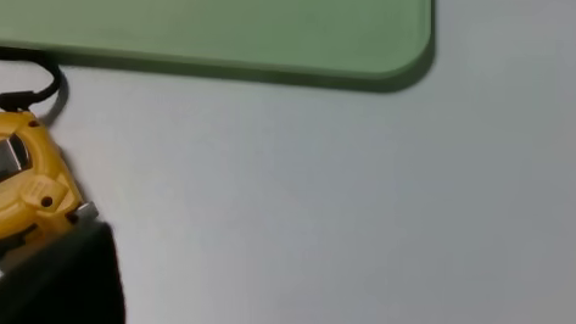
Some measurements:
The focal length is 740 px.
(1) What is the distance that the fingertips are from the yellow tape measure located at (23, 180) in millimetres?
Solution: 272 mm
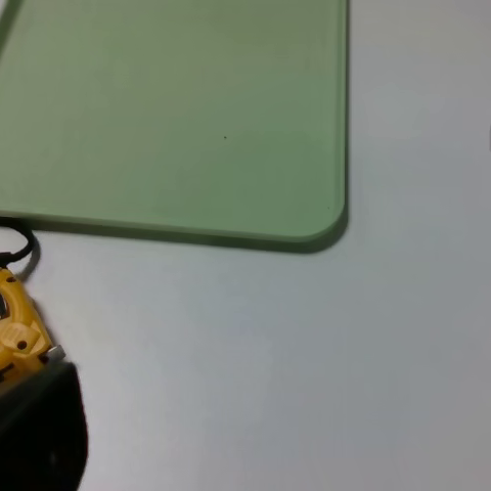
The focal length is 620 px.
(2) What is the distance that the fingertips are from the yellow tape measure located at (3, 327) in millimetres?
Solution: 272 mm
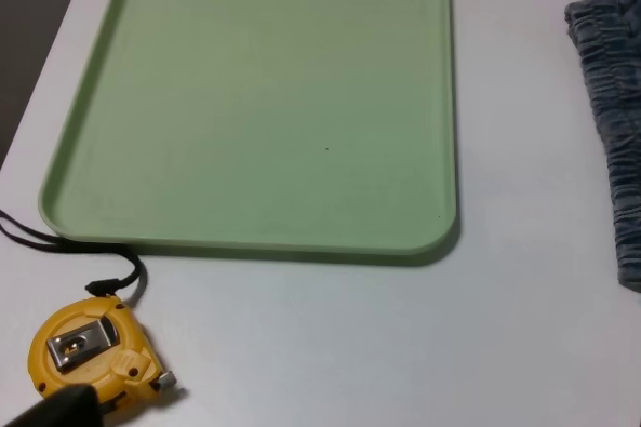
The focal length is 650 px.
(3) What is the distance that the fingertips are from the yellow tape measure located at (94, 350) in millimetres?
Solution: 268 mm
